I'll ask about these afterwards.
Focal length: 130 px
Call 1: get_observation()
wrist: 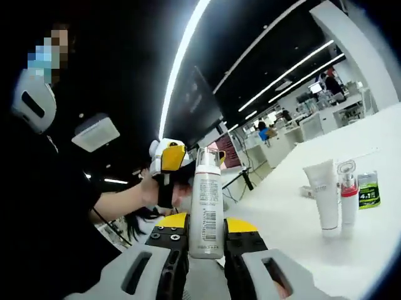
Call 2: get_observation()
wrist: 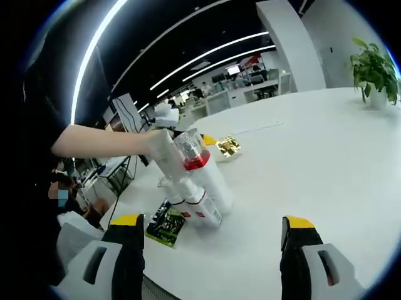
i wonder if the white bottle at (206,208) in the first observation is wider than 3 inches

No

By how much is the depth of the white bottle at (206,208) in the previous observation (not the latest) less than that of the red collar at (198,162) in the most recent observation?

3 inches

